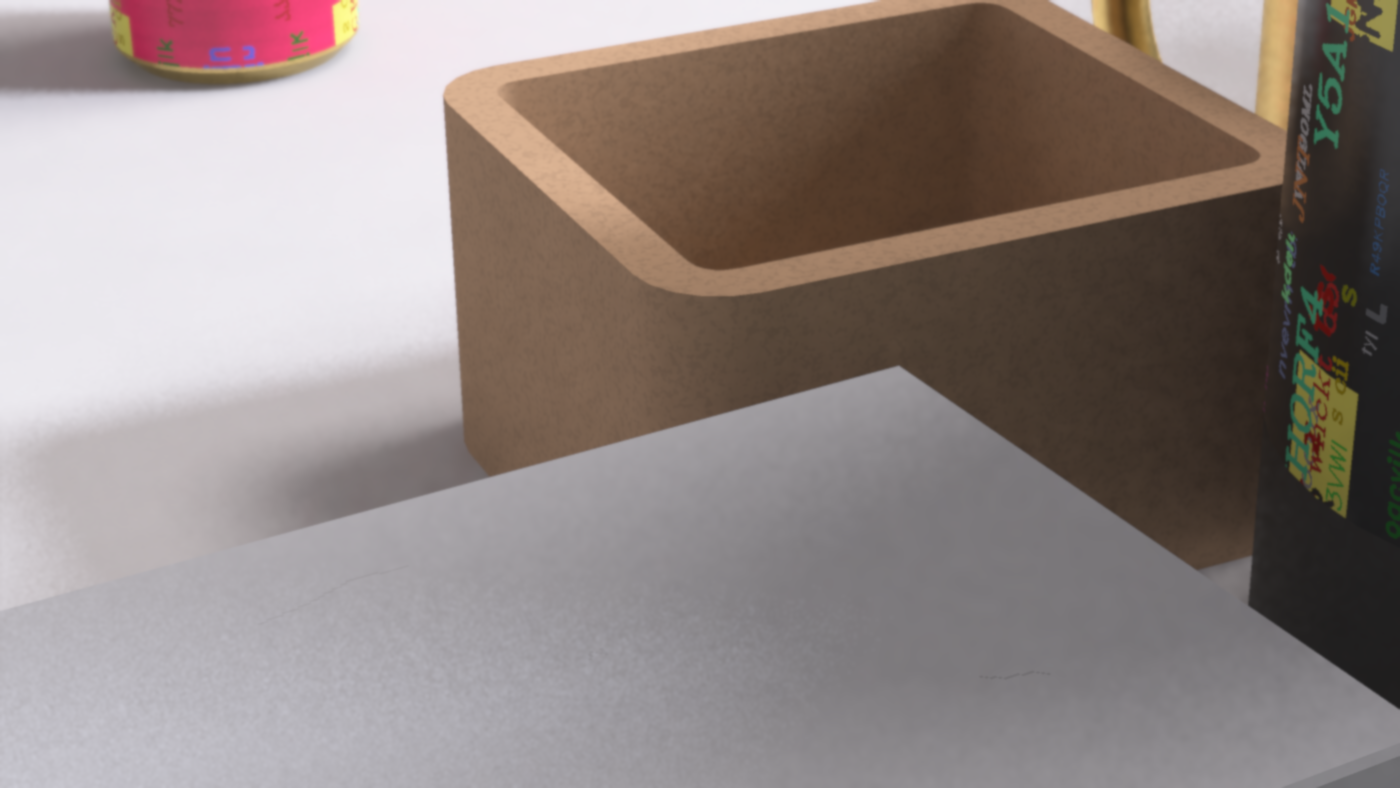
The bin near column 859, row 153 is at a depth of 18 inches.
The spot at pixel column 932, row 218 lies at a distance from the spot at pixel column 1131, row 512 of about 3 inches.
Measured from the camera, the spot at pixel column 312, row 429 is 17 inches away.
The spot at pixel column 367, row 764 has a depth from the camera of 10 inches.
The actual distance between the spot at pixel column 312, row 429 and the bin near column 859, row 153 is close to 4 inches.
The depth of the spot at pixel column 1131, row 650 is 11 inches.
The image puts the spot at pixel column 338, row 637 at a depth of 11 inches.
